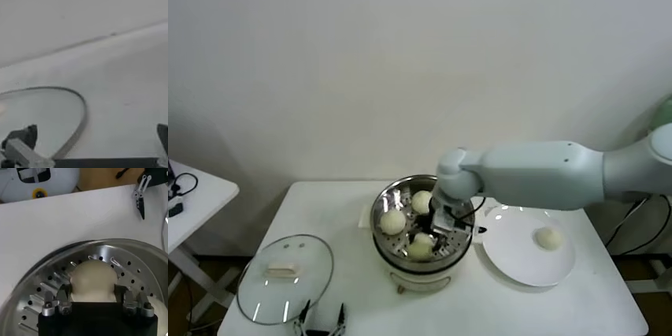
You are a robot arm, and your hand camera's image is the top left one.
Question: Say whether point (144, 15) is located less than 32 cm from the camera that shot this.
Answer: nope

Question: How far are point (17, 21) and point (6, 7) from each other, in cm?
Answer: 4.0 cm

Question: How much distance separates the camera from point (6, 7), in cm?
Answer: 68.4 cm

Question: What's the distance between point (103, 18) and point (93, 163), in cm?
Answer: 56.0 cm

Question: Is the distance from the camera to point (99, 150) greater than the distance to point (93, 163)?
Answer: yep

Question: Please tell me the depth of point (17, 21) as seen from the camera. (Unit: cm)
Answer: 69.8 cm

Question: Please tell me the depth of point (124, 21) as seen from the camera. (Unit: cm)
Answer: 70.9 cm

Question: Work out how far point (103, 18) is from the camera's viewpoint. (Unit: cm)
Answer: 70.4 cm

